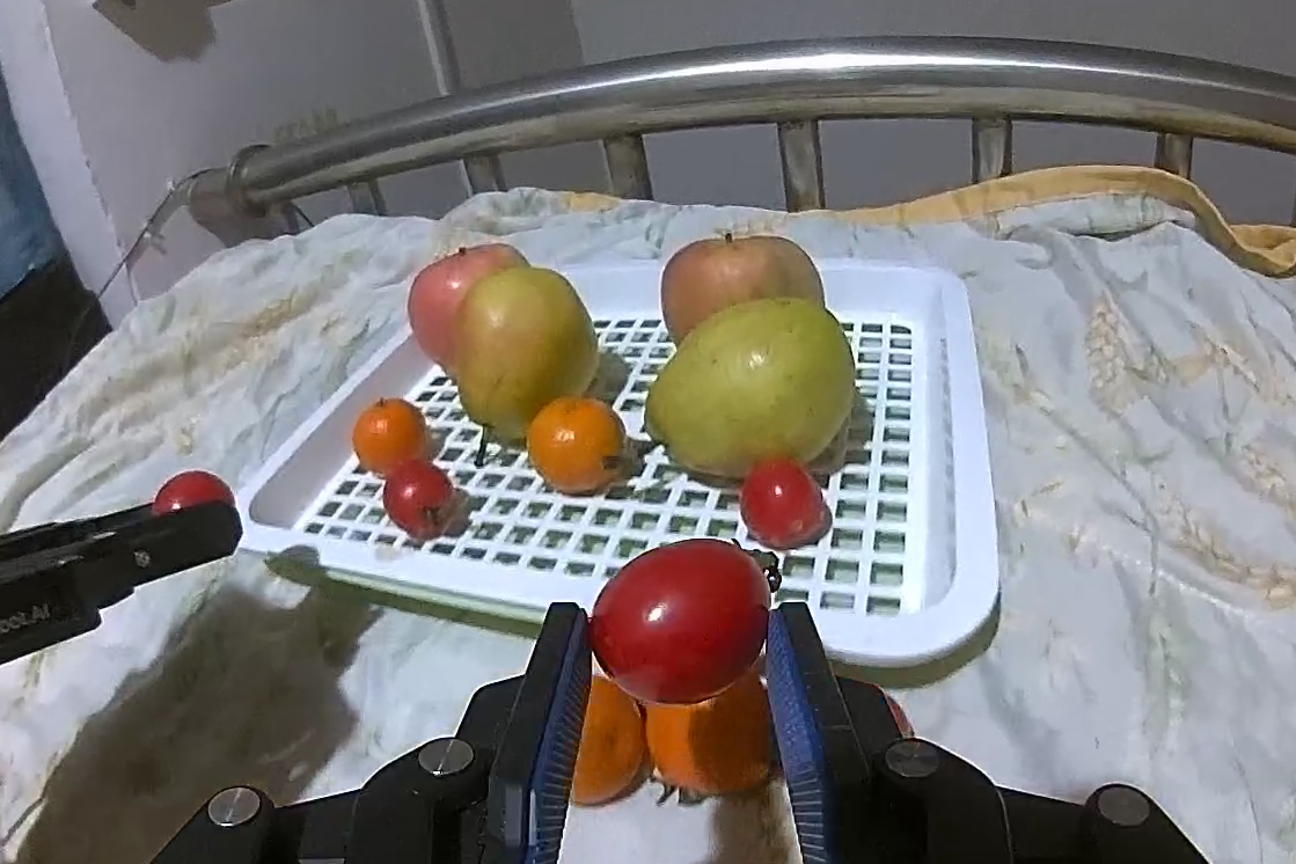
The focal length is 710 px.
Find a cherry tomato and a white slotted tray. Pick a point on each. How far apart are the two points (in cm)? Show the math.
Cherry tomato: pixel (781, 499), depth ≈ 24.3 cm
White slotted tray: pixel (897, 584), depth ≈ 23.7 cm
Gap in the image plane ≈ 5.1 cm
Depth gap = 24.3 − 23.7 = 0.6 cm
Distance = √(gap in the image plane² + depth gap²) = √(5.1² + 0.6²) = 5.1 cm
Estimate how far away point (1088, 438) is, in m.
0.27
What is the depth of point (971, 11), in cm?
117.5
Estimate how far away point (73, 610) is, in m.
0.13
